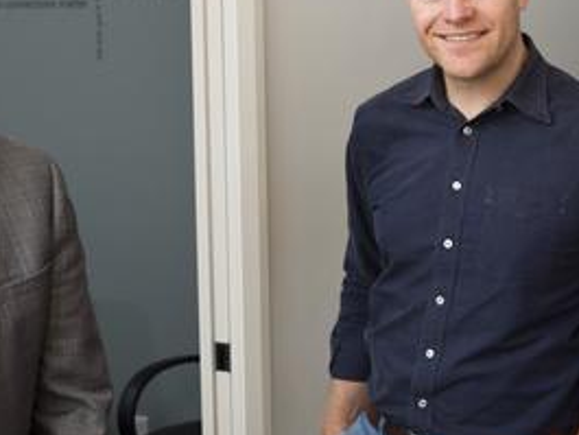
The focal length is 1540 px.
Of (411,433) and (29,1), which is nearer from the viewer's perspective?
(411,433)

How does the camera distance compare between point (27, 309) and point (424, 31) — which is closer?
point (27, 309)

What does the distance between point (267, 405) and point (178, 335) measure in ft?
7.41

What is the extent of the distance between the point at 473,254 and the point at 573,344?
0.23 m

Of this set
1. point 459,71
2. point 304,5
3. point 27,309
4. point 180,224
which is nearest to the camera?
point 27,309

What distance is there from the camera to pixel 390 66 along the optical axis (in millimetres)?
3888

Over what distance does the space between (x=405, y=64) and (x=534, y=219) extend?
1.35m

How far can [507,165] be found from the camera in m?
2.70

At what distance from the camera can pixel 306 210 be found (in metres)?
3.67

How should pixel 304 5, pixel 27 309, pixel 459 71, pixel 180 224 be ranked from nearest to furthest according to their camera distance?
pixel 27 309 → pixel 459 71 → pixel 304 5 → pixel 180 224

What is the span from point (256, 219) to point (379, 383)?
73 cm

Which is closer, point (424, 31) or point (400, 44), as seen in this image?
point (424, 31)

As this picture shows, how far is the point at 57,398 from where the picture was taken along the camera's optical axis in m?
2.22

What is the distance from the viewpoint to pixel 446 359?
8.83 feet

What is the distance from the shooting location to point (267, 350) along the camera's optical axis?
3.53 meters

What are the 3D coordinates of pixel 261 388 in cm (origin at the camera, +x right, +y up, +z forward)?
(-6, -39, 351)

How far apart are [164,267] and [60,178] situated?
3547mm

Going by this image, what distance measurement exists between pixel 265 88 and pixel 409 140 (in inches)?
27.6

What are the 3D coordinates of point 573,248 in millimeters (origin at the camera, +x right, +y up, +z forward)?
(493, -53, 2659)

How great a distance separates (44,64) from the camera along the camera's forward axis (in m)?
5.88

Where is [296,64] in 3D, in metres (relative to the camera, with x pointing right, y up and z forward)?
(0.02, 0.36, 3.58)

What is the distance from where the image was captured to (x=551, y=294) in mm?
2660

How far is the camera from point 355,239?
9.89ft
